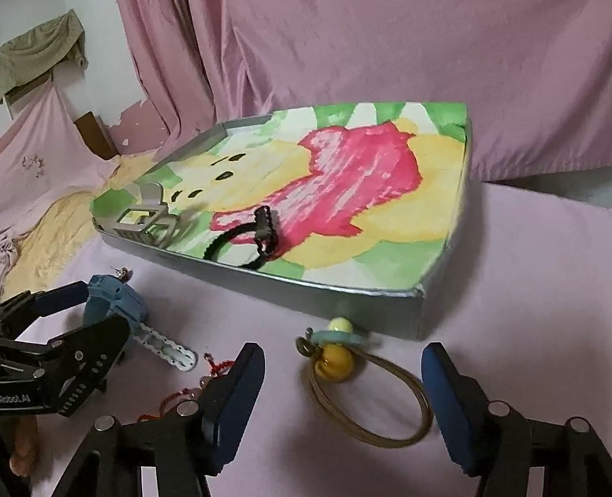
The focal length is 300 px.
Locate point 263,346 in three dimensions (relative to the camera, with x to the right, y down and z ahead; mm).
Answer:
(-23, 52, 154)

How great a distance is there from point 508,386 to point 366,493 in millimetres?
79

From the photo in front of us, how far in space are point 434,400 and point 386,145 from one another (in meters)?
0.249

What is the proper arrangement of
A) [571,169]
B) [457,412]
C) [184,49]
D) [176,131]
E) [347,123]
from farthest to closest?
[176,131] > [184,49] > [571,169] > [347,123] > [457,412]

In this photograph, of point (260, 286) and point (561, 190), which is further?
point (561, 190)

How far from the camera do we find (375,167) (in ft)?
0.864

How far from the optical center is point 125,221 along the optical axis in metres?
0.302

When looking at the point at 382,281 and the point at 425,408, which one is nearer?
the point at 425,408

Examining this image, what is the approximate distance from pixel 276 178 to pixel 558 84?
0.862 m

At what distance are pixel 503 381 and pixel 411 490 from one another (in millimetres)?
65

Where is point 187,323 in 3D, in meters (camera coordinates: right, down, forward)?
(-0.077, 0.046, 0.179)

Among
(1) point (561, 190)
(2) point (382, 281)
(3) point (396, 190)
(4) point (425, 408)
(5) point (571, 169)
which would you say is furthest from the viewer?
(1) point (561, 190)

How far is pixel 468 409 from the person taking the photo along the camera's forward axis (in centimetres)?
6.5

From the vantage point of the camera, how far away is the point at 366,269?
0.168m

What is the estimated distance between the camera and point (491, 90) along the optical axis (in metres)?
0.665

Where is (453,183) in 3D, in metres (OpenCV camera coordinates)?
(0.114, -0.053, 0.214)

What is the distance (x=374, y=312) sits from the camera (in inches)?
4.97

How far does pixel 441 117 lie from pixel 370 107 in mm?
82

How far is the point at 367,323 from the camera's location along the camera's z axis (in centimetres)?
13.7

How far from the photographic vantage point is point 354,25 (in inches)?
28.33

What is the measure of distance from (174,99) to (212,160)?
1486 mm

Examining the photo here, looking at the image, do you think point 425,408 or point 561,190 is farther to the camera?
point 561,190

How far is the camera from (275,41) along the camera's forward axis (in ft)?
2.682
